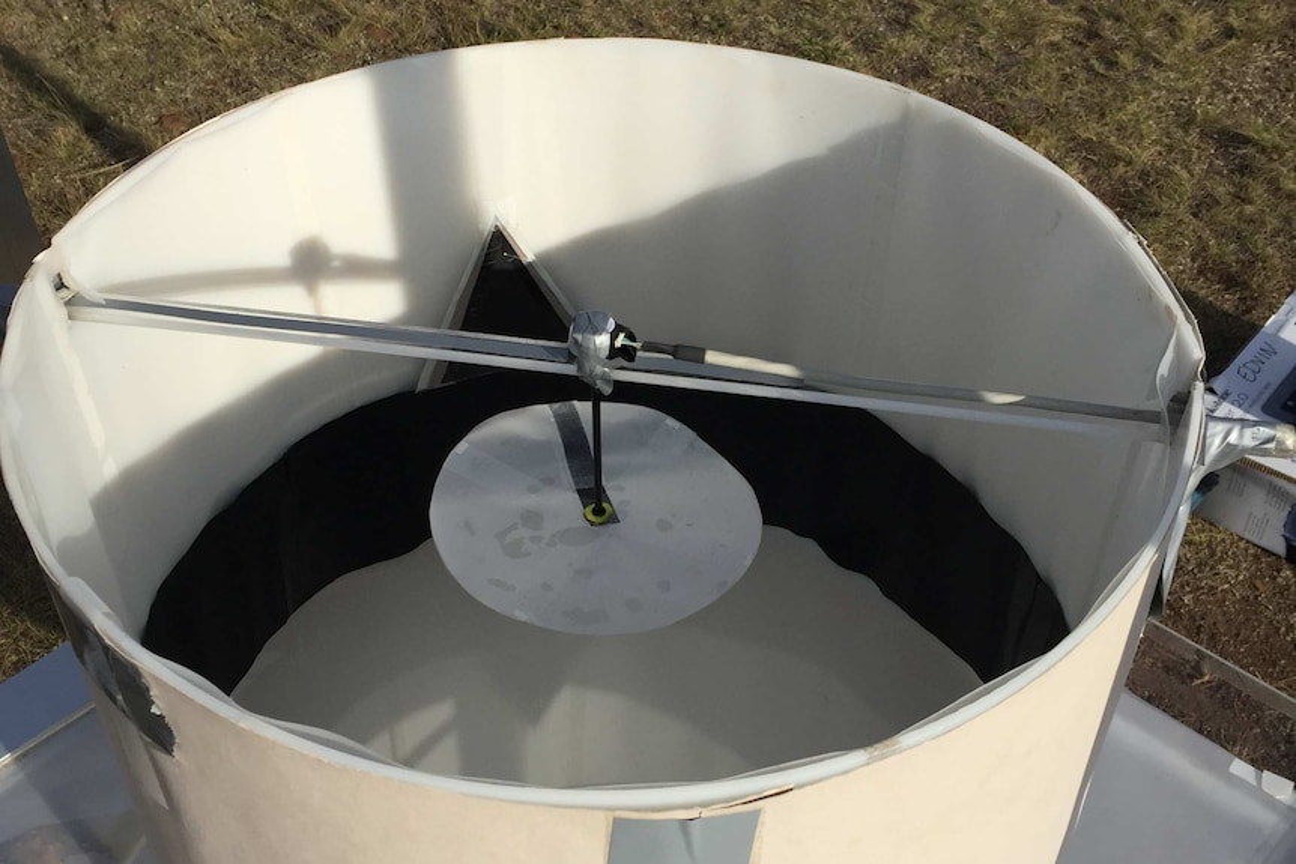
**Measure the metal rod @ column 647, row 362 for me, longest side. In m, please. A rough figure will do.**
0.8 m

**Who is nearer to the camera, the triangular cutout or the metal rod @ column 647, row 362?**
the metal rod

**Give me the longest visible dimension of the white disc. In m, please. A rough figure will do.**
0.3 m

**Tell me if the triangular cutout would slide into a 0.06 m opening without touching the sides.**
no

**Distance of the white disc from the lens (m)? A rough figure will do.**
1.7 m

